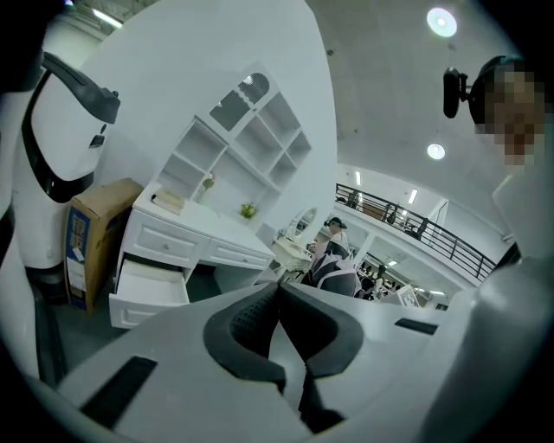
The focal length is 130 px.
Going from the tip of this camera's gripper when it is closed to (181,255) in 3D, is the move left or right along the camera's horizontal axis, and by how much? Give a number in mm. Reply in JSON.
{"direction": "left", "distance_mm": 515}

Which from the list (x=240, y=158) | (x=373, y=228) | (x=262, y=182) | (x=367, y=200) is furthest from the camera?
(x=367, y=200)

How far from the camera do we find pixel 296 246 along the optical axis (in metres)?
2.25

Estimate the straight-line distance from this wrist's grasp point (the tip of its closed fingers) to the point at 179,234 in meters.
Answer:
0.64

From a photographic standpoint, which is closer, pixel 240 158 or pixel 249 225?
pixel 240 158

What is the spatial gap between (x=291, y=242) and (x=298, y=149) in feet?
4.61

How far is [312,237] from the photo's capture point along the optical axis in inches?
112.13

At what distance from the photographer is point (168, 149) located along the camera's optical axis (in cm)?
60.4

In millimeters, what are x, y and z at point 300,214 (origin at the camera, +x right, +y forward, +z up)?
(386, 2178, 114)

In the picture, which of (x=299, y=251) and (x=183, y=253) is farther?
(x=299, y=251)

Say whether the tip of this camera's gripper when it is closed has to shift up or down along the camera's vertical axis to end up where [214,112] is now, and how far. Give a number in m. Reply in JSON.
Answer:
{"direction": "up", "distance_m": 0.758}

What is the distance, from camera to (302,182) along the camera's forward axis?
186.3cm

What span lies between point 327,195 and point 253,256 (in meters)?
2.15

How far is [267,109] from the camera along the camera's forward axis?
106.7 cm

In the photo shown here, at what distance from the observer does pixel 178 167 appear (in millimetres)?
855

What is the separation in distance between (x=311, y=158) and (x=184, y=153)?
1.58 meters

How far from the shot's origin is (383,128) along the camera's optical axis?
11.041ft

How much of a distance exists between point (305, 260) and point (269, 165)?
5.061ft

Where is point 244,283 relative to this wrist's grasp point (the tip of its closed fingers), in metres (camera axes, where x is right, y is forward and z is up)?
(-0.343, 1.107, -0.576)

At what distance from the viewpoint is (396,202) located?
4466mm

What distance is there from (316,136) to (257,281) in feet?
6.64

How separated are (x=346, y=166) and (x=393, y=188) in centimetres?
241.1

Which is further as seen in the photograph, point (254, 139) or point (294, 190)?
point (294, 190)

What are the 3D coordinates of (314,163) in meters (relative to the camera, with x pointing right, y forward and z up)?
(0.563, 1.871, 0.875)

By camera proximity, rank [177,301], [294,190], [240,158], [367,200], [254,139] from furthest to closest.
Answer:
[367,200]
[294,190]
[254,139]
[240,158]
[177,301]

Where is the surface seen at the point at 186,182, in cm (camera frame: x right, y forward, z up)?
(-76.4, 94.1, 32.5)

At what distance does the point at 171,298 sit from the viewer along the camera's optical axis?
0.56m
